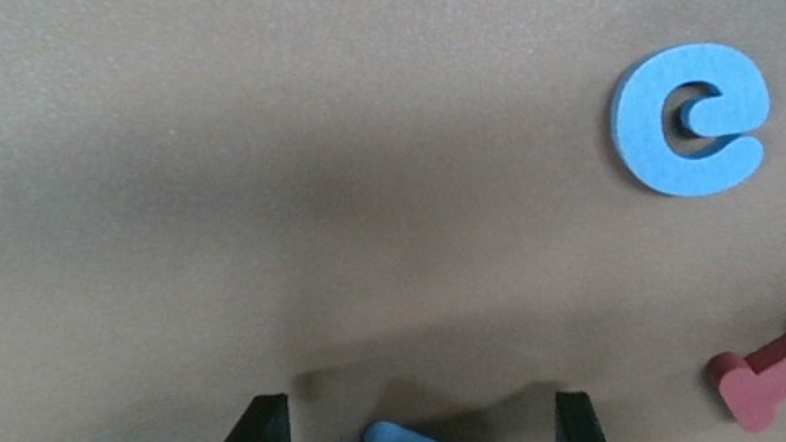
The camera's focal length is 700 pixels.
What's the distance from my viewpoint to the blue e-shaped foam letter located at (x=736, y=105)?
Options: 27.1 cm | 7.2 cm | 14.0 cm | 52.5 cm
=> 14.0 cm
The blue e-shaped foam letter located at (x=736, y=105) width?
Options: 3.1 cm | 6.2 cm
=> 3.1 cm
